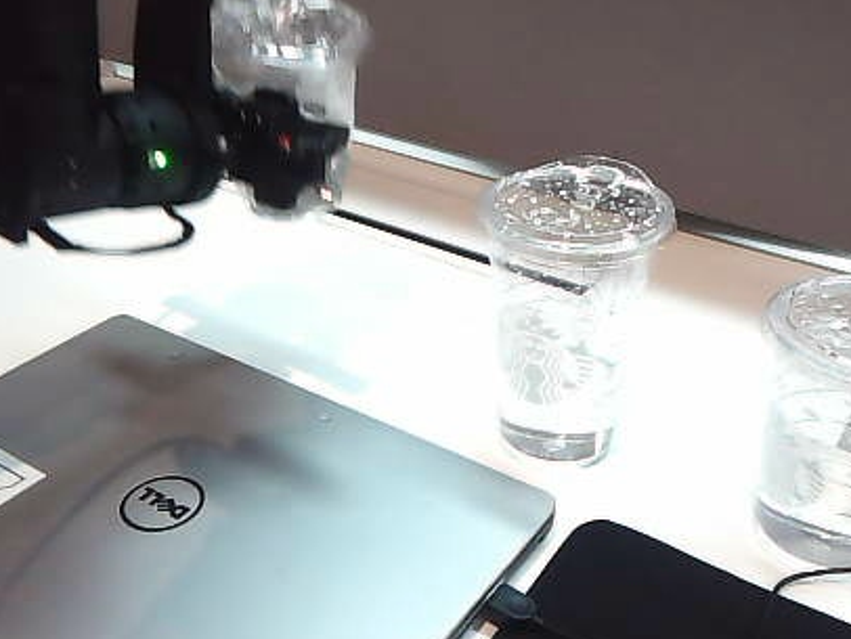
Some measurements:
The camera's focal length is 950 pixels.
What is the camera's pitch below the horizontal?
31°
